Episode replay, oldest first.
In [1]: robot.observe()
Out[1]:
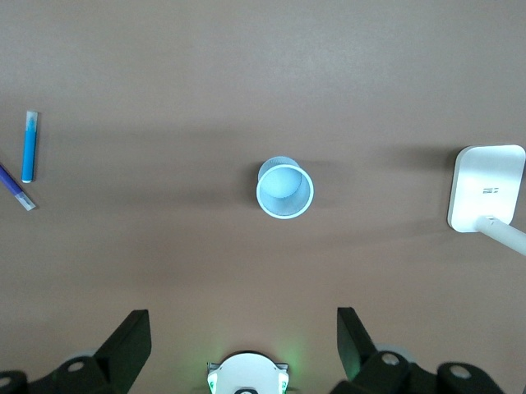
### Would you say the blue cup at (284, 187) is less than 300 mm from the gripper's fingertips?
No.

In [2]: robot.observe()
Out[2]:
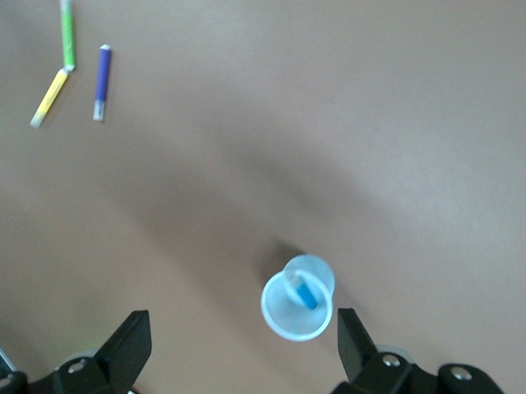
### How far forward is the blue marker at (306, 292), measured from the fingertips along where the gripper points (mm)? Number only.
299

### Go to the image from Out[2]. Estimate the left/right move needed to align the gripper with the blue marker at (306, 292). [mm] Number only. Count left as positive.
-75

